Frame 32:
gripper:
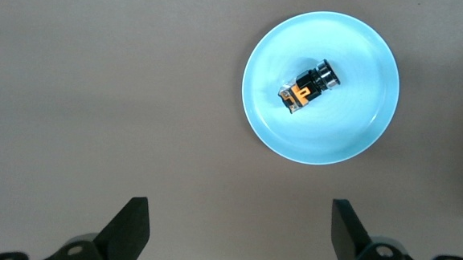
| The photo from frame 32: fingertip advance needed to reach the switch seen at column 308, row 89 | 19 centimetres |
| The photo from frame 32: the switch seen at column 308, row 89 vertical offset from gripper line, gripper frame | Up by 6 centimetres |
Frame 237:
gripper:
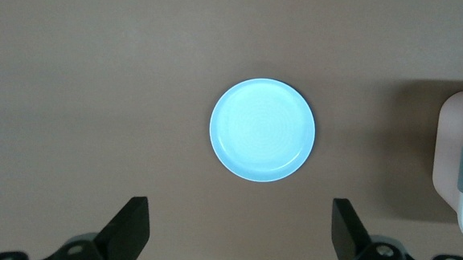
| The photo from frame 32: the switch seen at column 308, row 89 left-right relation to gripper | Right |
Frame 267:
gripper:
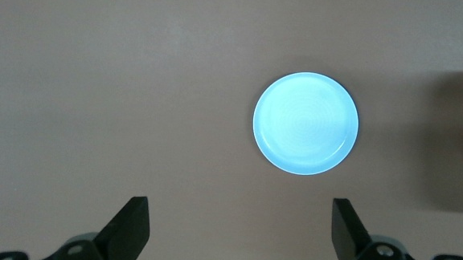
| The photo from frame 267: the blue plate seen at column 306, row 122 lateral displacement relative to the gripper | Right by 9 centimetres |
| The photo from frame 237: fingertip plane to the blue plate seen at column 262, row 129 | 40 centimetres |
